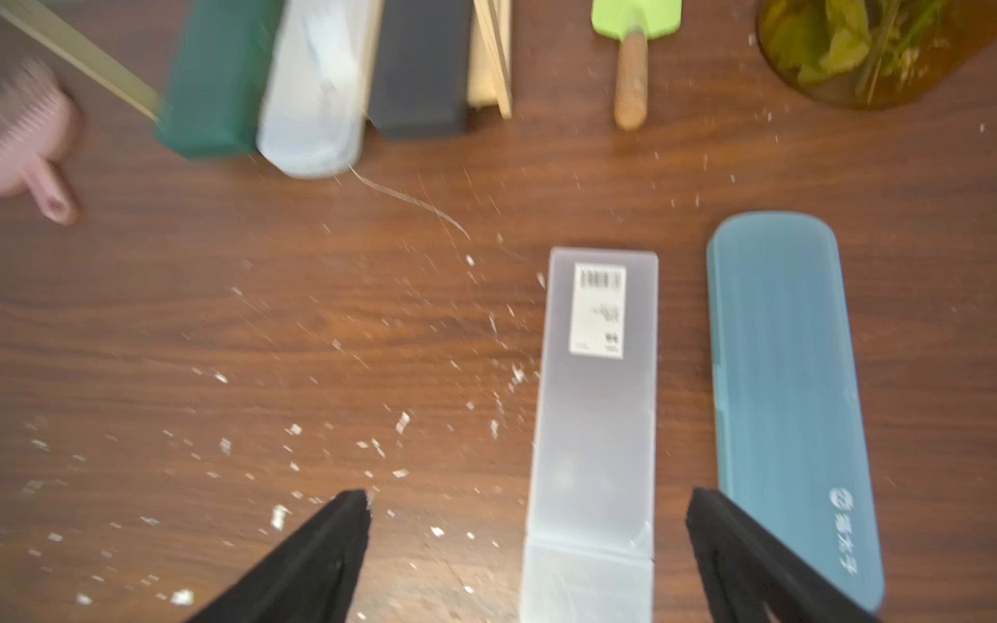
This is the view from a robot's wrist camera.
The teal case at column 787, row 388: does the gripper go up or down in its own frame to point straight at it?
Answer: down
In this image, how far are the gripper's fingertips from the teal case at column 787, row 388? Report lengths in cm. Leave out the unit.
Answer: 20.2
